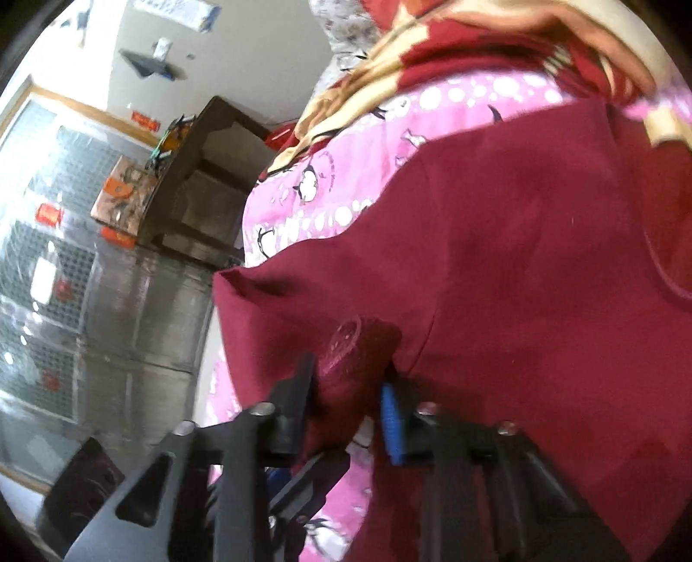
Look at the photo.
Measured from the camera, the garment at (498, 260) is 110 mm away.
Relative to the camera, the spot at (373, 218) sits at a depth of 162 mm.
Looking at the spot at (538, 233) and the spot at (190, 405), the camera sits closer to the spot at (538, 233).
